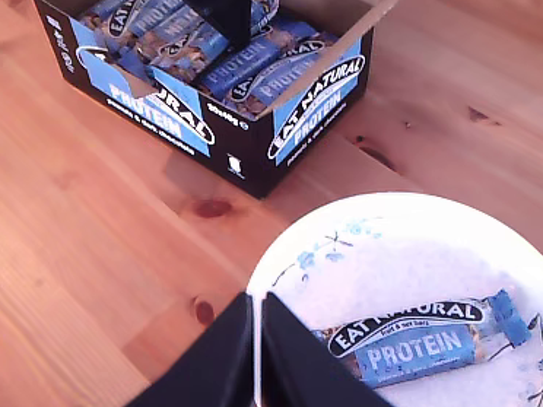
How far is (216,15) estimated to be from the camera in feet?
1.47

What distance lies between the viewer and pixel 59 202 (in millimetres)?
497

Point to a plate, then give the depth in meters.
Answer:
(324, 257), 0.441 meters

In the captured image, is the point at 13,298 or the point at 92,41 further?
the point at 92,41

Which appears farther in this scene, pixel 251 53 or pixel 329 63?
pixel 251 53

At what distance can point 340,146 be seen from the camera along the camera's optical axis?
51.8 centimetres

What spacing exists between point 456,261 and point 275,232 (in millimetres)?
124

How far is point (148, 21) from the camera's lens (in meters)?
0.53

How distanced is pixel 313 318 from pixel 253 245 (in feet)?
0.24

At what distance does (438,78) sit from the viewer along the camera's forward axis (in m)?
0.56

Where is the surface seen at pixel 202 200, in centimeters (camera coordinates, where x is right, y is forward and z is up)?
(-5.2, 49.2, 0.2)

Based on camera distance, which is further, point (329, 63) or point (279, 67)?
point (279, 67)

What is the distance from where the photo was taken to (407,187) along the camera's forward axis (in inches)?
19.34

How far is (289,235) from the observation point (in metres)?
0.42

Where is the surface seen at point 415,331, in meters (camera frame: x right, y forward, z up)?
(0.083, 0.392, -0.074)

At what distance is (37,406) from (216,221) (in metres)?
0.17

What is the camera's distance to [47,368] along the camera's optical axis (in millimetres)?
418

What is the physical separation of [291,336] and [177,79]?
376 millimetres
